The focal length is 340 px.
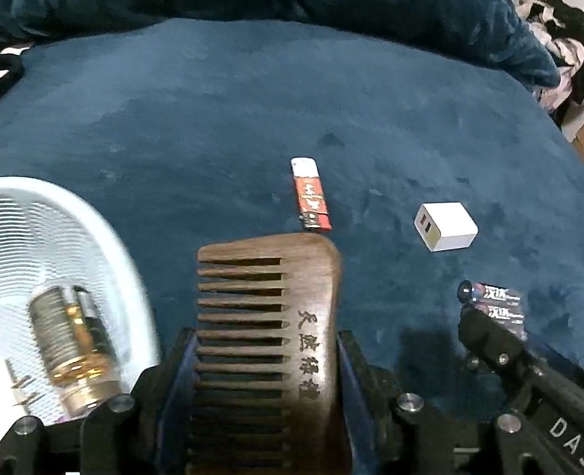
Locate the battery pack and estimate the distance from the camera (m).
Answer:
(503, 312), 0.166 m

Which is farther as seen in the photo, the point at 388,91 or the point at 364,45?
the point at 364,45

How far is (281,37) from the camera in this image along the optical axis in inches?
19.50

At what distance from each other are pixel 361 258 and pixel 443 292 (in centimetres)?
7.6

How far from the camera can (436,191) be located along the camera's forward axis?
33.4 cm

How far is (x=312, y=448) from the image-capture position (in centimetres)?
9.2

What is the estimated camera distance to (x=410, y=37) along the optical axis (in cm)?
56.6

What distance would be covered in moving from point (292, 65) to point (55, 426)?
0.481m

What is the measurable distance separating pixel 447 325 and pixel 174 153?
0.282m

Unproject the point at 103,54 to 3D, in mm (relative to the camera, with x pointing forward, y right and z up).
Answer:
(407, -278, 281)

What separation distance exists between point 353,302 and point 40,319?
20.9cm

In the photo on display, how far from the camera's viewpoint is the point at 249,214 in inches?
10.82

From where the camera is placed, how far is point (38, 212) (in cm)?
17.3

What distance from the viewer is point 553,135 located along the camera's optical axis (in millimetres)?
526

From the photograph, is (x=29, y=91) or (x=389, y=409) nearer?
(x=389, y=409)

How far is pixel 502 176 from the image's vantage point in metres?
0.381

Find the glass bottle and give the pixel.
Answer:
[72,349]

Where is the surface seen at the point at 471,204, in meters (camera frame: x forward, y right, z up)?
(0.334, 0.194, 0.038)
